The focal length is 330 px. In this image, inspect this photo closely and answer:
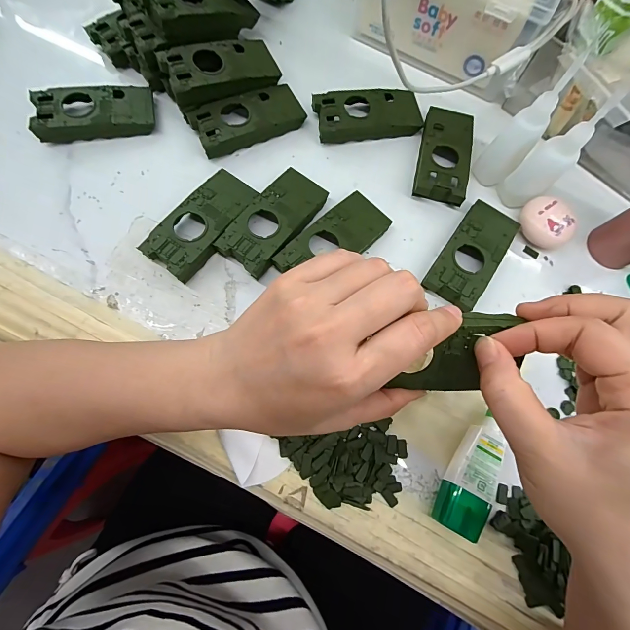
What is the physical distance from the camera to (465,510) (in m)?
0.228

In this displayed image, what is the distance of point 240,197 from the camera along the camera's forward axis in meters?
0.297

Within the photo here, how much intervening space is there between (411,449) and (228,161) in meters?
0.302

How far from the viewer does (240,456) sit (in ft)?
0.803

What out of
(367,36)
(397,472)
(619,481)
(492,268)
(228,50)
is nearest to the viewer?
(619,481)

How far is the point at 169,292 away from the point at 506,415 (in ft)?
0.848

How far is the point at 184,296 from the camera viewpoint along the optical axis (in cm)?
28.4

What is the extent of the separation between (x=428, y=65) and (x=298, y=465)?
413mm

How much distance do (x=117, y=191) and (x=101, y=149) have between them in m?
0.048

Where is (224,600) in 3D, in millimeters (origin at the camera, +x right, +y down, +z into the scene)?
(-82, 259, 296)

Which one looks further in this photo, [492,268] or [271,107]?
[271,107]

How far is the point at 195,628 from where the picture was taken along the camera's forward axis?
21.6 centimetres

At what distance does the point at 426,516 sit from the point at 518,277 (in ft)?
0.727

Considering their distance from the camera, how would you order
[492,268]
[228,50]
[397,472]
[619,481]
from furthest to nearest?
[228,50] → [492,268] → [397,472] → [619,481]

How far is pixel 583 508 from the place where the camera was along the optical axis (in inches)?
5.29

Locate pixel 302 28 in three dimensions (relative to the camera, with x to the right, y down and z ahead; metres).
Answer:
(-0.014, -0.317, 0.380)

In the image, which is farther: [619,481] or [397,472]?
[397,472]

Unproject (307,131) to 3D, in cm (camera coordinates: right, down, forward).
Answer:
(-0.7, -18.1, 33.5)

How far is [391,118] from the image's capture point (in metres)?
0.329

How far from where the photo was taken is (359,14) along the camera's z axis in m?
0.354

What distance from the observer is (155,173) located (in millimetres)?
316

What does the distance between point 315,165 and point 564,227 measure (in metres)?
0.230
